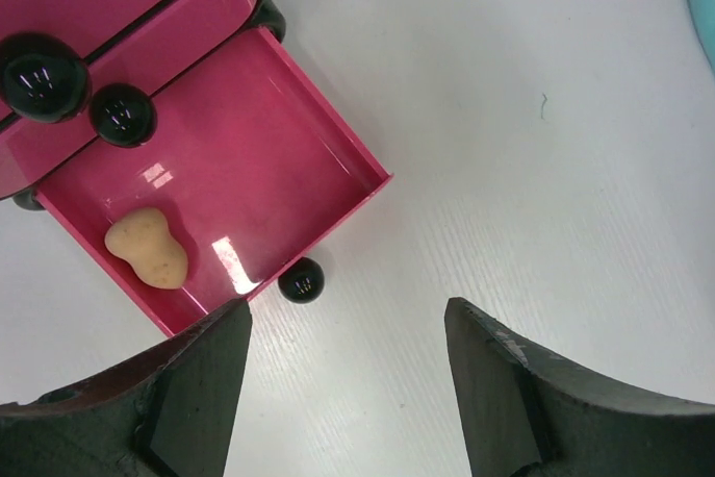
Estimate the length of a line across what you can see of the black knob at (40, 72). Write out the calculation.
True size ≈ 3.0 cm
Endpoints: (40, 33), (40, 121)
Size in pixels = 121 - 33 = 88 px
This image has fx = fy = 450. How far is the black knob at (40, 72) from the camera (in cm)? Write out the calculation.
Distance from the camera = focal length · true size / size in pixels = 450 · 3.0 / 88 = 15.3 cm
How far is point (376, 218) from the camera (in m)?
0.31
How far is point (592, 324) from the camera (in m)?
0.32
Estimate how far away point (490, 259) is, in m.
0.32
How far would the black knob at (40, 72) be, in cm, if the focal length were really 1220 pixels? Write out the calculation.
Distance from the camera = focal length · true size / size in pixels = 1220 · 3.0 / 88 = 41.6 cm
